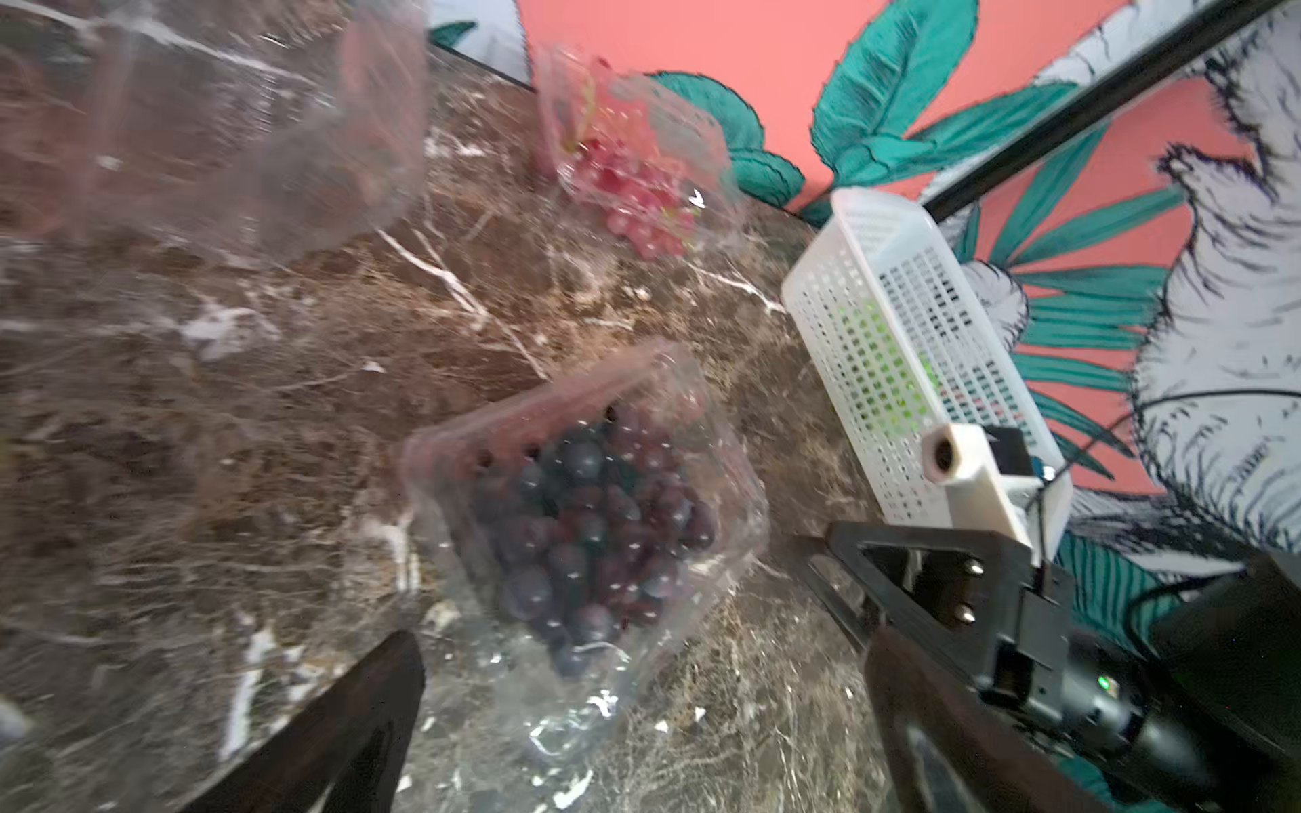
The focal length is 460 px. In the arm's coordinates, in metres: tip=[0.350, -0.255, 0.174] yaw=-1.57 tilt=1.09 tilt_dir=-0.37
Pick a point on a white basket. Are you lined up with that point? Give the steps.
White basket: pixel (910, 357)
Where the gripper would land, going straight down: (441, 659)
Error right in the image ≈ 0.298 m
Error up in the image ≈ 0.203 m
Image right, in the arm's axes = (cos(yaw), sin(yaw)) = (cos(-1.57), sin(-1.57)) = (0.001, -1.000)
Image up, in the arm's axes = (-sin(yaw), cos(yaw)) = (1.000, 0.001)
Move = error right · image right + error up · image up = 0.298 · (0.001, -1.000) + 0.203 · (1.000, 0.001) = (0.203, -0.298) m
New position = tip + move = (0.350, -0.255) + (0.203, -0.298) = (0.553, -0.553) m
Length of the move = √(0.203² + (-0.298)²) = 0.361 m
Lined up (within 0.02 m)? 0.361 ≥ 0.02, so no
